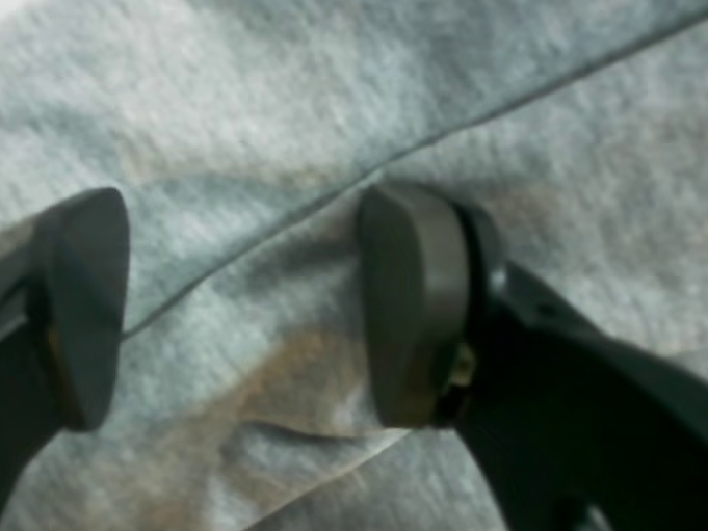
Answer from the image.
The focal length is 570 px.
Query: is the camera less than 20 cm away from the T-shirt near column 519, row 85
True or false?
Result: True.
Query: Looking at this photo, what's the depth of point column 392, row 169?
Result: Point column 392, row 169 sits about 10.9 cm away.
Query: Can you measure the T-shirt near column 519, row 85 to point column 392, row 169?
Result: I'd say 2.6 cm.
